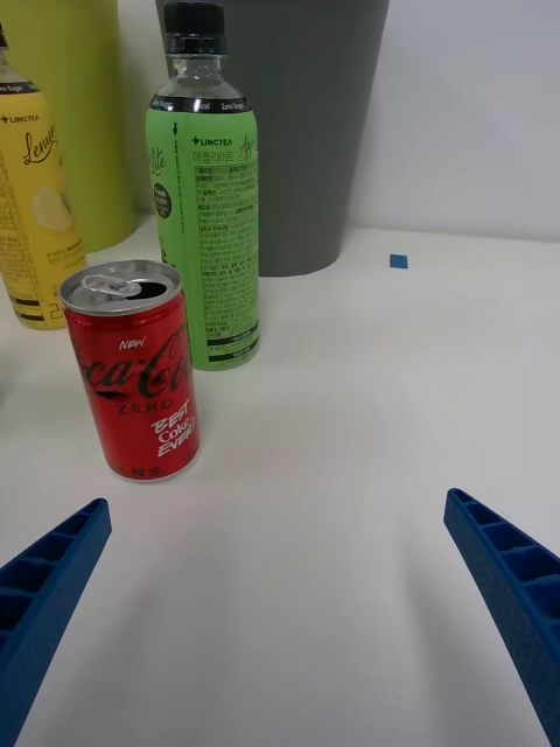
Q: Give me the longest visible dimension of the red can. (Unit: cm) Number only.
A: 11.1
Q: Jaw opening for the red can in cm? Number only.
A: 5.0
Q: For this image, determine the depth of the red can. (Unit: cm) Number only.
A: 19.9
